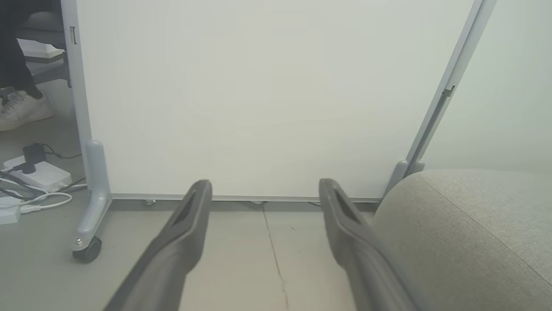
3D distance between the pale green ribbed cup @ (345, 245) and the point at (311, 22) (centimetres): pale green ribbed cup not found
